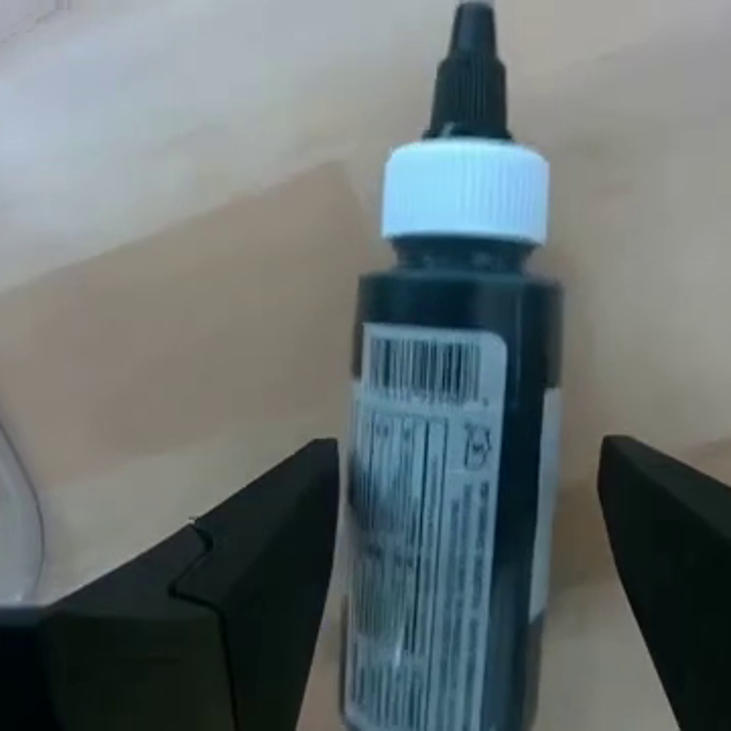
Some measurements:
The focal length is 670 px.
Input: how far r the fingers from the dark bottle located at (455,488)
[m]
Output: 0.014
